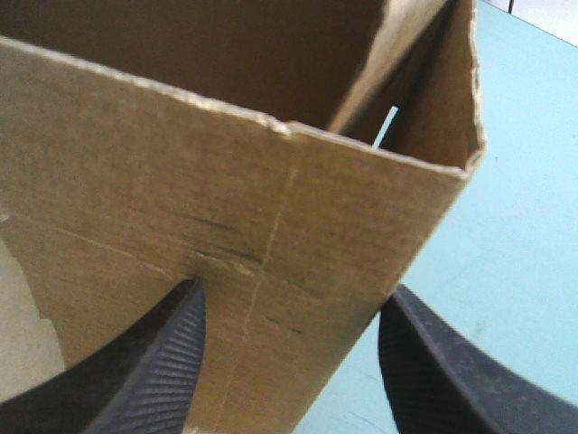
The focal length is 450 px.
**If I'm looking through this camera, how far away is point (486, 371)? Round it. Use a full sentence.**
Point (486, 371) is at a depth of 3 inches.

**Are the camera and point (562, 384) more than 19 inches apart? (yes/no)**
no

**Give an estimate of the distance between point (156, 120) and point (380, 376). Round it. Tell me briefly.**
Straight-line distance, point (156, 120) to point (380, 376): 8 inches.

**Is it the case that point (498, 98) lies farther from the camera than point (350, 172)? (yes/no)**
yes

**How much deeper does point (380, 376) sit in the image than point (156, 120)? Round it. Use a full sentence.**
The distance from the camera to point (380, 376) minus the distance to point (156, 120) comes out to 6 inches.

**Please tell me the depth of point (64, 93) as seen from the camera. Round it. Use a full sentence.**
Seen from the camera, point (64, 93) lies at a depth of 4 inches.

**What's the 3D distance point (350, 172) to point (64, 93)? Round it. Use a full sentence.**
distance from point (350, 172) to point (64, 93) is roughly 2 inches

